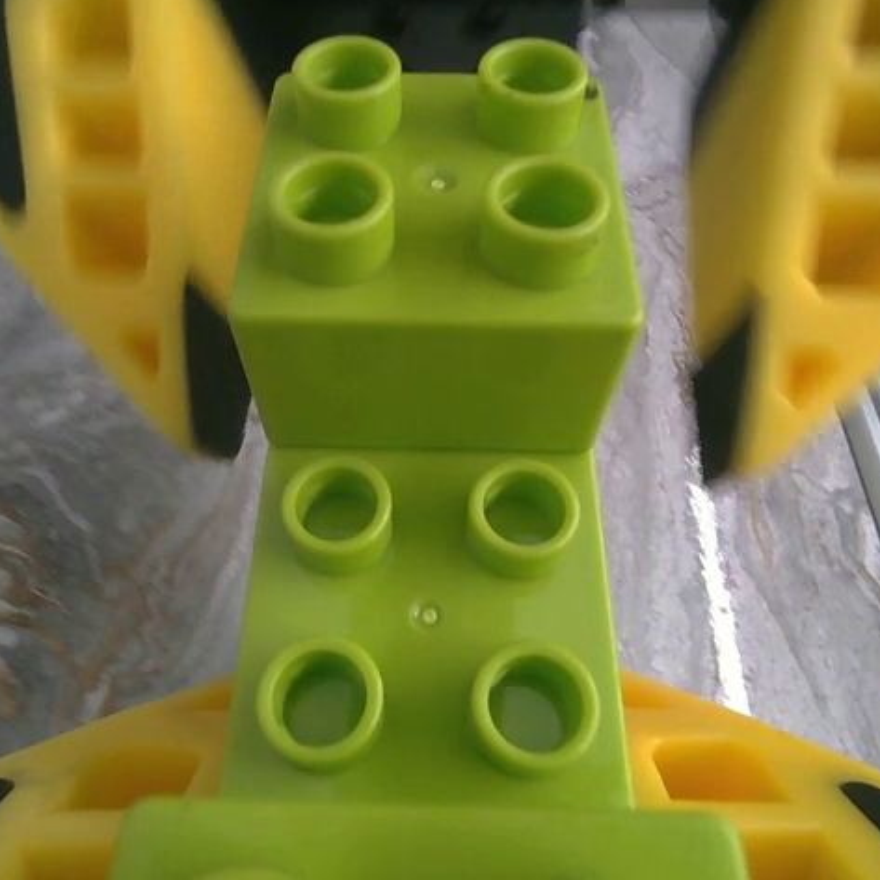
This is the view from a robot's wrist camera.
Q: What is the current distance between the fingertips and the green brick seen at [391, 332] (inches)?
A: 2.2 inches in a straight line.
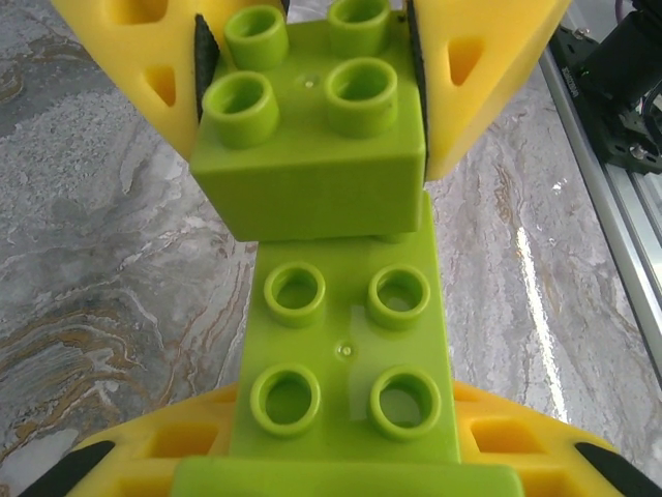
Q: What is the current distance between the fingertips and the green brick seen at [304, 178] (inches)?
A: 2.3 inches in a straight line.
